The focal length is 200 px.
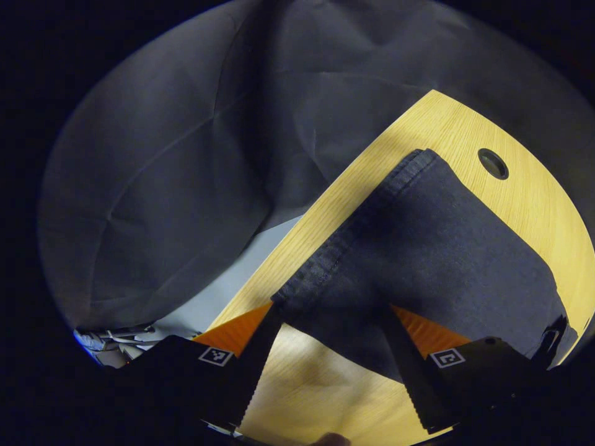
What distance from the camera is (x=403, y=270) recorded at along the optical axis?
0.137m

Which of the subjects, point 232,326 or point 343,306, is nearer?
point 232,326

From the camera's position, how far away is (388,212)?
0.156 m

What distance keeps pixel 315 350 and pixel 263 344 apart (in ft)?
0.214

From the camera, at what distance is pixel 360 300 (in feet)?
0.450

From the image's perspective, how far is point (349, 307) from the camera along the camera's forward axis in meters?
0.137

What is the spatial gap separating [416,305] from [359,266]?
0.202 ft

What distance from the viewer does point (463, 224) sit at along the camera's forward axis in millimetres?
136

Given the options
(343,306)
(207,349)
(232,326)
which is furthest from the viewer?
(343,306)

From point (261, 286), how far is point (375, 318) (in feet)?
0.323

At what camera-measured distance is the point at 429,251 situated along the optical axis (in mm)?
137

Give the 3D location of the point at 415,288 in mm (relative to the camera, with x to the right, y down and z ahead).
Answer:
(92, 61, 130)

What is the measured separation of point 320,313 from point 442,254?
117mm

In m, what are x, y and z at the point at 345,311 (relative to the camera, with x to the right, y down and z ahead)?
(0.035, 0.078, 0.137)

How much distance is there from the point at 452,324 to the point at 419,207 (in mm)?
126

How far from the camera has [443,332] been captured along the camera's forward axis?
0.071m

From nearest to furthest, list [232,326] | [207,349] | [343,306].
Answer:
[207,349] < [232,326] < [343,306]

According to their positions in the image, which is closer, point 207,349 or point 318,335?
point 207,349

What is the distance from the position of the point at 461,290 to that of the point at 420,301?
43mm

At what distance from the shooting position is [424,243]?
0.461ft

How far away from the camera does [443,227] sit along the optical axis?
141 mm

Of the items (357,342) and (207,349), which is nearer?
(207,349)

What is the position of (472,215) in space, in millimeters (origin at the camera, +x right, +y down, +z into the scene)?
(167, -9, 137)
